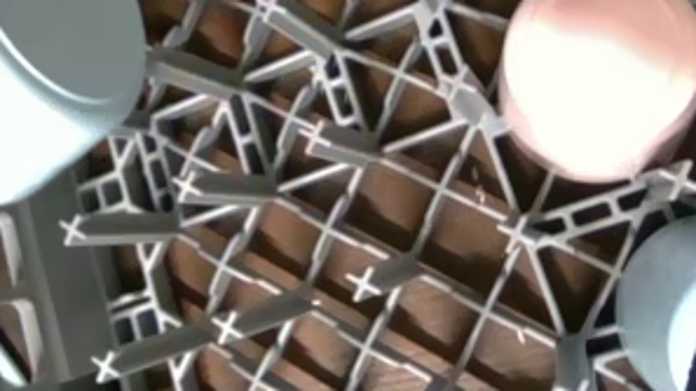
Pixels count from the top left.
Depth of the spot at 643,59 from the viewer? Roughly 22.3 cm.
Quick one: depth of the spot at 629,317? Roughly 28.2 cm.
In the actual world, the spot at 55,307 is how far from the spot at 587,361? Roughly 22.7 cm.
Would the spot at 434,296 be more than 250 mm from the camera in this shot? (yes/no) Yes.
